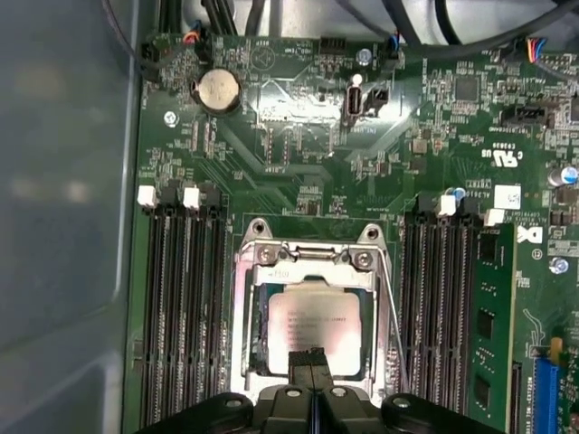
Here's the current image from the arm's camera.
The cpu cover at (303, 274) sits 6.7 inches from the camera.
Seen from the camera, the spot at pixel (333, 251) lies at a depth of 6.7 inches.
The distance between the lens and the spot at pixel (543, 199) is 6.9 inches.
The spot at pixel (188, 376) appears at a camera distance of 6.8 inches.
